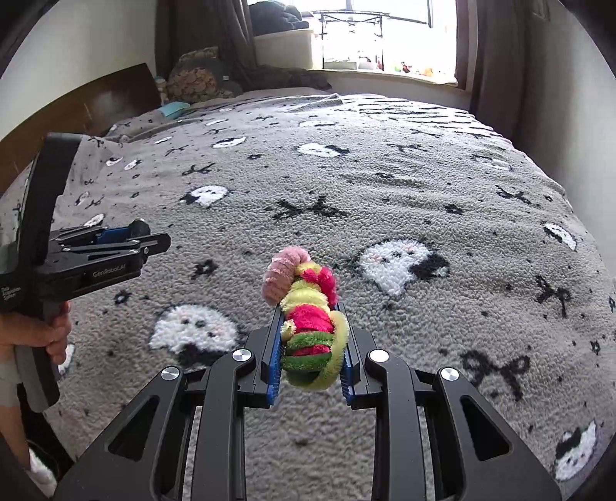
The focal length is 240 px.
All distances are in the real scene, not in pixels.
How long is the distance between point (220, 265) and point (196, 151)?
17.14 inches

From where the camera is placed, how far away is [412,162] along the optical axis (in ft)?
1.245

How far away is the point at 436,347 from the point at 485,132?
79.6 cm

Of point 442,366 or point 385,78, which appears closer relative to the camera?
point 442,366

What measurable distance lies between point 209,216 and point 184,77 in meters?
1.514

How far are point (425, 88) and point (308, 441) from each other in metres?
1.647

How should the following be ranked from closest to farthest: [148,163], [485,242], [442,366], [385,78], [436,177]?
[442,366] → [485,242] → [436,177] → [148,163] → [385,78]

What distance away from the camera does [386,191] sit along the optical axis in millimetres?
315

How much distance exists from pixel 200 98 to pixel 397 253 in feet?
5.356

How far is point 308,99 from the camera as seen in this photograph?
0.839 metres

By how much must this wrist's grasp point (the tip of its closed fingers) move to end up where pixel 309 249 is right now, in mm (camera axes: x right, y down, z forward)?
(1, -41, 122)

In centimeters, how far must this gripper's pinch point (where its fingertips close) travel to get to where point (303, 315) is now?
3.3

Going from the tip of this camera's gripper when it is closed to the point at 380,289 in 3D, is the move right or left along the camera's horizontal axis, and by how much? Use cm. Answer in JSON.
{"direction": "right", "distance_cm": 6.7}

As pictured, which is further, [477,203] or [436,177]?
[436,177]

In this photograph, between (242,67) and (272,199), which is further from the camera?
(242,67)

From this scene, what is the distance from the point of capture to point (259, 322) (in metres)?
0.196

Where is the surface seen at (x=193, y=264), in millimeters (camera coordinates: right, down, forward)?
(-131, 13, 251)

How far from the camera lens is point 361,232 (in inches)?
10.41

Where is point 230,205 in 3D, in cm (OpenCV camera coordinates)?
(-11.1, -6.9, 32.6)

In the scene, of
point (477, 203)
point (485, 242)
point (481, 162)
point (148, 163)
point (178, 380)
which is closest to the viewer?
point (178, 380)

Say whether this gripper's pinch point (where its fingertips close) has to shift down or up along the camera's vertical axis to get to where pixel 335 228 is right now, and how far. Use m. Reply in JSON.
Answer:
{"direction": "up", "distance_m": 0.065}

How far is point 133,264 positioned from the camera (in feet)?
0.441

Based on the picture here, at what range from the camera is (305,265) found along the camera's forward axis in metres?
0.125

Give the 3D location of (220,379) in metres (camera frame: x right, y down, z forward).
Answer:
(-0.027, 0.039, 0.063)

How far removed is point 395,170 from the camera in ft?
1.195

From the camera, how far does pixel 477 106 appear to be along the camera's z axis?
959mm

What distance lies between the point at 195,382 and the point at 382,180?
352 mm
